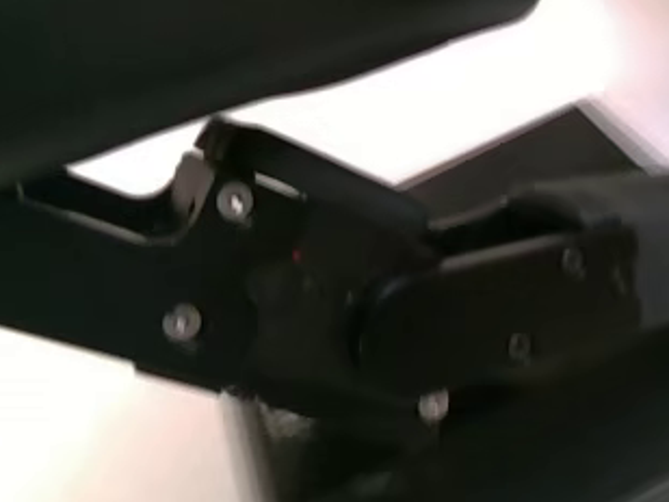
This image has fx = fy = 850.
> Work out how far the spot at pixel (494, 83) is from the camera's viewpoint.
The spot at pixel (494, 83) has a depth from the camera of 28.1 centimeters.
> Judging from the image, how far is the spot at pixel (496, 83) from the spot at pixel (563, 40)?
The real-world distance between the spot at pixel (496, 83) and the spot at pixel (563, 40) is approximately 3.0 centimeters.
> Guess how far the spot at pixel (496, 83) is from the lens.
Judging by eye, the spot at pixel (496, 83) is 28.0 centimeters from the camera.
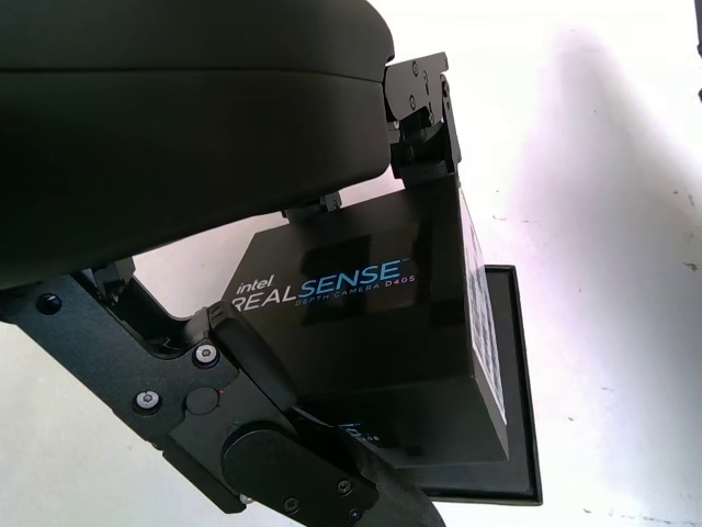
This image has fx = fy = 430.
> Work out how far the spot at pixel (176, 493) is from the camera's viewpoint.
The spot at pixel (176, 493) has a depth from the camera of 18.9 centimeters.
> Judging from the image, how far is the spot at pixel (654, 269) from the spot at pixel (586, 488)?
The real-world distance between the spot at pixel (654, 269) and the spot at pixel (586, 488) is approximately 10.8 centimeters.
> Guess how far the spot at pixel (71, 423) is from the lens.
Judging by eye, the spot at pixel (71, 423) is 20.3 centimeters from the camera.
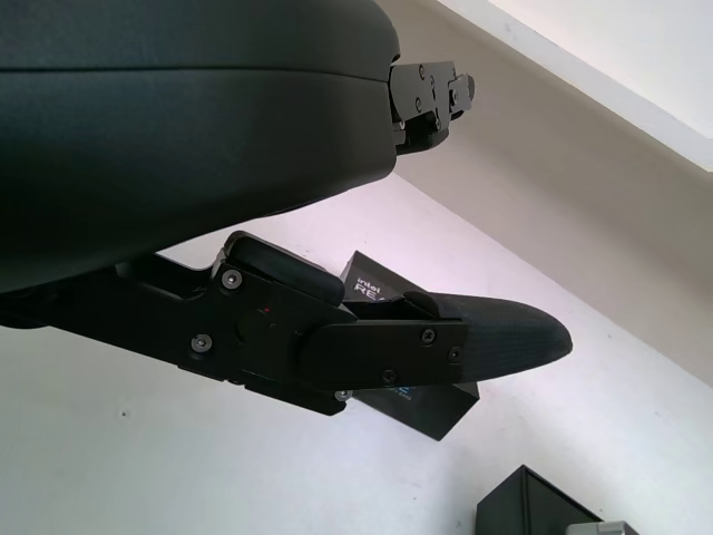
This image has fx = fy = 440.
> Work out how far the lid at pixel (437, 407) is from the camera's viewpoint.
The lid at pixel (437, 407) has a depth from the camera of 21.5 centimeters.
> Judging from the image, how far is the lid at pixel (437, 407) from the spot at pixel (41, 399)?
The real-world distance between the lid at pixel (437, 407) and the spot at pixel (41, 399) is approximately 16.4 centimeters.
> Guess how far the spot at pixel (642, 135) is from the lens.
Judging by eye, the spot at pixel (642, 135) is 46.1 centimeters from the camera.
